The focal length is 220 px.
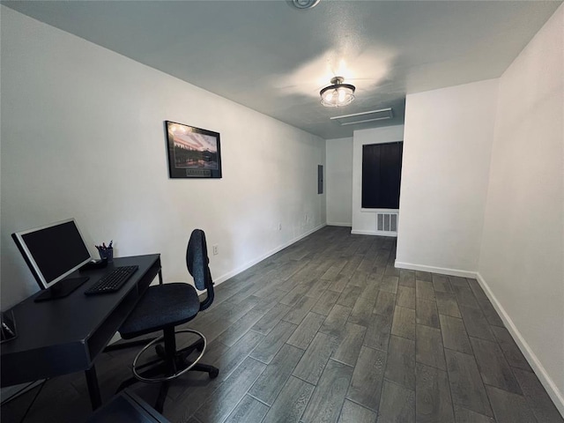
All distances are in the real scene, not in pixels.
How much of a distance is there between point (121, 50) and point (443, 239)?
13.6ft

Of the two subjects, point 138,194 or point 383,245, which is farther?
point 383,245

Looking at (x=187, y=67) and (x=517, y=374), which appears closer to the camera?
(x=517, y=374)

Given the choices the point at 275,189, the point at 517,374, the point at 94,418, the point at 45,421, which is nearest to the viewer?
the point at 94,418

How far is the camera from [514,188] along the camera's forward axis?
205 cm

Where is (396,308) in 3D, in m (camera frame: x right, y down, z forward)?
(1.20, 1.02, 2.33)

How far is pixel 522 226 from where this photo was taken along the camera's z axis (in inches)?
73.2

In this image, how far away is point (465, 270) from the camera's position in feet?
9.80

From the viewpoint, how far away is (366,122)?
14.5 feet

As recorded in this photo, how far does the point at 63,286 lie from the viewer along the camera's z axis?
1.37 meters

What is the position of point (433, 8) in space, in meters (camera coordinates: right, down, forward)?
(0.99, -1.33, 1.45)

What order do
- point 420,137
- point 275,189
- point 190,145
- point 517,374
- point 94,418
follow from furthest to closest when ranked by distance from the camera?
point 275,189, point 420,137, point 190,145, point 517,374, point 94,418

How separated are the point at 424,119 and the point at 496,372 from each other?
109 inches

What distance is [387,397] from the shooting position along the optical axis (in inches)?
54.7

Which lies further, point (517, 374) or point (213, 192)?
point (213, 192)

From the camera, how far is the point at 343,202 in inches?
245

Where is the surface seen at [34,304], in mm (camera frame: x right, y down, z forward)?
(-1353, 509, 1213)

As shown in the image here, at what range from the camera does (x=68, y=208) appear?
166cm

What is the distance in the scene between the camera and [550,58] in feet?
5.12

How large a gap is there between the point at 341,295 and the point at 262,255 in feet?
5.30

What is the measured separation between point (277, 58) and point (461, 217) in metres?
2.95

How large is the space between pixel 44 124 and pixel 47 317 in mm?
1312

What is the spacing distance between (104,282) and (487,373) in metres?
2.63
